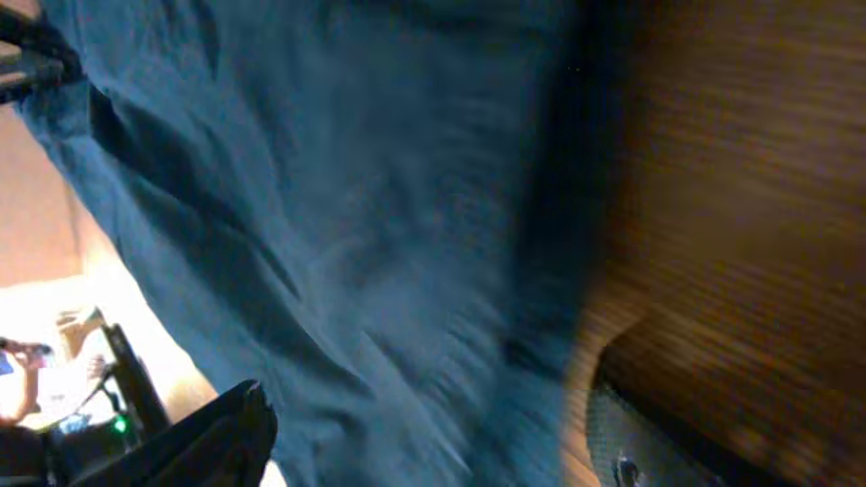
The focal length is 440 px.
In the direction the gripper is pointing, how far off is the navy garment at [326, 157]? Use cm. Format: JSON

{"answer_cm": 7.0}

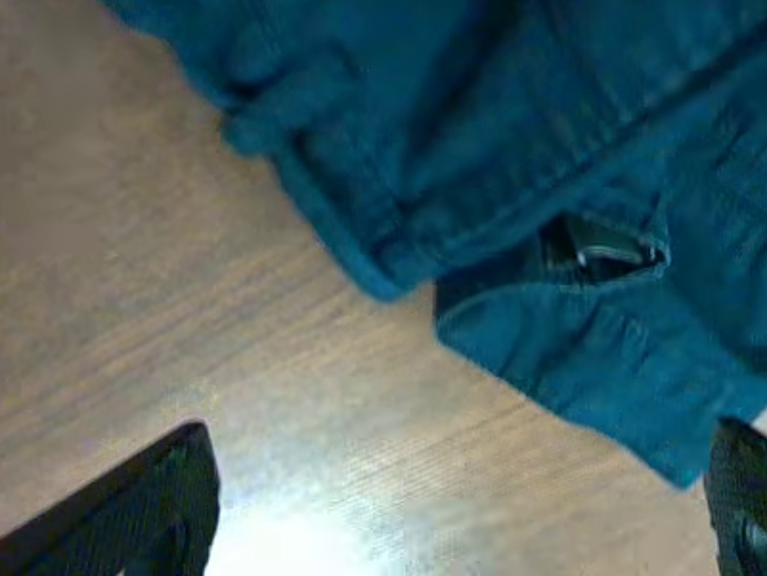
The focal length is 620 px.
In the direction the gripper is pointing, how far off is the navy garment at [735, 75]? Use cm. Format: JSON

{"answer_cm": 13.9}

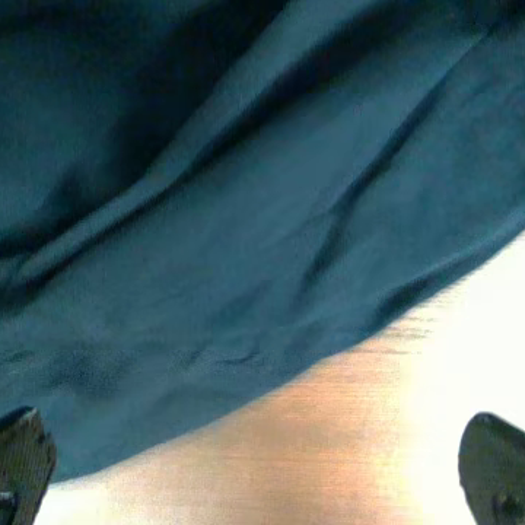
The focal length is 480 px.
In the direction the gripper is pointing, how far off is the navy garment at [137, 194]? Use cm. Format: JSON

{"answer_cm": 16.0}

